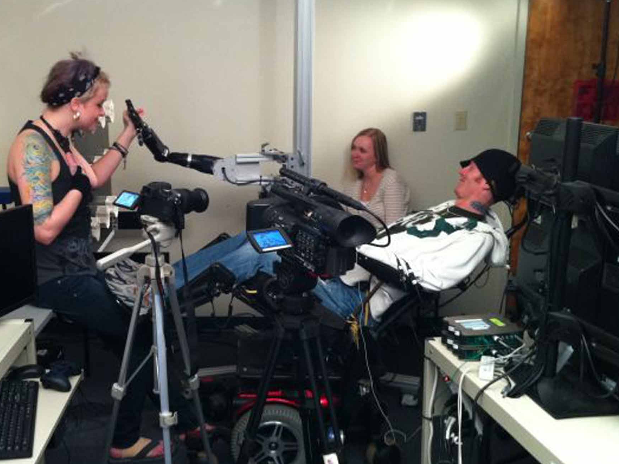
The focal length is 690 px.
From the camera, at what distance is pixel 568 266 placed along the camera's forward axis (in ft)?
5.65

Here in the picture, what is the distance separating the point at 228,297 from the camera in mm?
4020

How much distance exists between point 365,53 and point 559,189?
2488mm

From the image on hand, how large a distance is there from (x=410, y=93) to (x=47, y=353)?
7.86 feet

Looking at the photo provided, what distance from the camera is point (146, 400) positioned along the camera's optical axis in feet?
10.3

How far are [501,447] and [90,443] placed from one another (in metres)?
1.63

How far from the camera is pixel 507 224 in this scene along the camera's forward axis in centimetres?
418

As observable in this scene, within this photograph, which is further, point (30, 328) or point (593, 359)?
point (30, 328)

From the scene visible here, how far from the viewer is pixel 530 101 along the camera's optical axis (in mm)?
4004

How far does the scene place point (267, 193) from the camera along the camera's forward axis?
2.89 m

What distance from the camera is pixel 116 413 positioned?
2.18m

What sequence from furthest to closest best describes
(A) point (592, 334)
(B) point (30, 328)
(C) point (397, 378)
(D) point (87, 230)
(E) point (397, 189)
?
(E) point (397, 189)
(C) point (397, 378)
(D) point (87, 230)
(B) point (30, 328)
(A) point (592, 334)

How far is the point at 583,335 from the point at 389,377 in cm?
156

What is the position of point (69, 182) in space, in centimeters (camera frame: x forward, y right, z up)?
(241, -84, 17)

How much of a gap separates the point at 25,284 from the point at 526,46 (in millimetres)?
3064

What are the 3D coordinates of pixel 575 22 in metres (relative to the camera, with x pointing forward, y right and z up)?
(3.93, 1.50, 1.18)

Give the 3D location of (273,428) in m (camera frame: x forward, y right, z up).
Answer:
(2.45, -0.13, -0.70)

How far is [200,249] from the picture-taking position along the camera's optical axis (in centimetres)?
376

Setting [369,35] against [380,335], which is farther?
[369,35]

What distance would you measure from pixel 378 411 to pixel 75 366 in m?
1.18

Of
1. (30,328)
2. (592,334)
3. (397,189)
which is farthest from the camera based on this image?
(397,189)

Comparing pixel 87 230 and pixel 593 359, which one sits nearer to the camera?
pixel 593 359

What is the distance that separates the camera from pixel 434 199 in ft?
13.4
